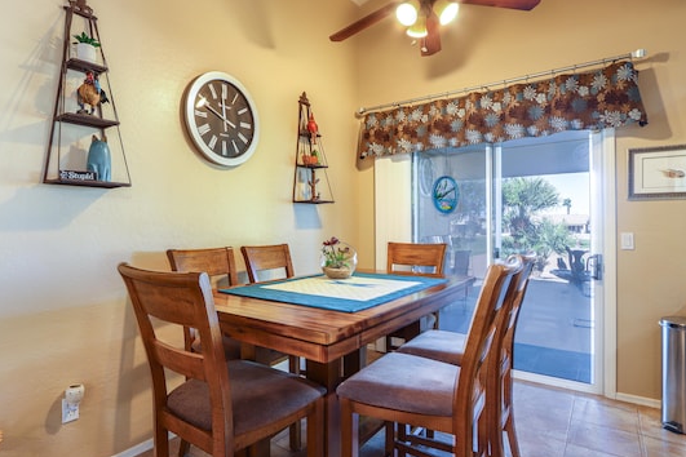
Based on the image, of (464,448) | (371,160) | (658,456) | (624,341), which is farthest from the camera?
(371,160)

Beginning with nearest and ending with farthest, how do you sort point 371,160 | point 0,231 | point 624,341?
1. point 0,231
2. point 624,341
3. point 371,160

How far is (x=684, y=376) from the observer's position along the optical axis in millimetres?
2286

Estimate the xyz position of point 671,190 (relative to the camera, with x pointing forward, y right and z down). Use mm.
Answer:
(2548, 2120, -246)

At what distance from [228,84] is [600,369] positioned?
10.7 feet

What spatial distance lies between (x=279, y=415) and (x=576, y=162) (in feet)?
9.14

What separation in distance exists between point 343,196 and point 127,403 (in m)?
2.40

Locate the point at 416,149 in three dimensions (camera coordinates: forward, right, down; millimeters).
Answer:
(3376, 641, -700)

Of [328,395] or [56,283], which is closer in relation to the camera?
[328,395]

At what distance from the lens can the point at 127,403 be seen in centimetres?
194

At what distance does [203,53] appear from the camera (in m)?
2.39

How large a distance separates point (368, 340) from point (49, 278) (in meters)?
1.48

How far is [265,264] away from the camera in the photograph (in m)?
2.56

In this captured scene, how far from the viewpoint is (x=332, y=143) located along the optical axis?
3.55 m

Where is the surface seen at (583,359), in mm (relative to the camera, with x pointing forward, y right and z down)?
(2957, 1823, 1000)

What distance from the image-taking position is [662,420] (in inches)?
93.7

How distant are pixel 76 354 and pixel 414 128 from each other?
9.52ft

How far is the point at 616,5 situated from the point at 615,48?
29 centimetres

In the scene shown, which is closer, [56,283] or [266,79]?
[56,283]

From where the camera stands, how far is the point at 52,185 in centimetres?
169

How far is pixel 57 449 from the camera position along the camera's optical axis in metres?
1.68

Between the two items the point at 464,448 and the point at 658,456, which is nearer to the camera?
the point at 464,448

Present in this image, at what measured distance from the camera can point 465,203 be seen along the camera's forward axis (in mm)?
3362
